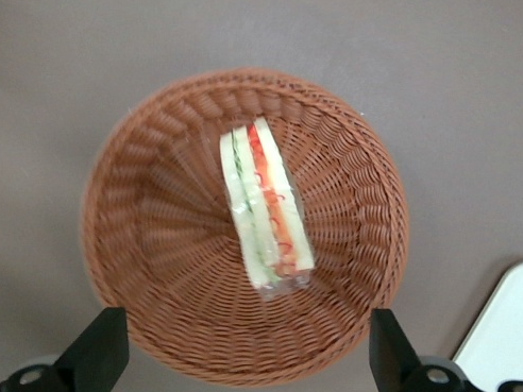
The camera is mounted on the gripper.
### Checking: how far is the basket located at (x=152, y=241) from my camera right now, in metres?
0.41 m.

### Sideways distance, fingertips to the basket located at (x=152, y=241), in metres?
Left by 0.12 m.

### Tell me the along-axis distance from the gripper's tips to the sandwich located at (x=264, y=205). Answer in metres.
0.16 m.

### Robot, how far up or down in your own frame do you need to shift to line up with the sandwich located at (x=264, y=205), in metres?
Up by 0.01 m.

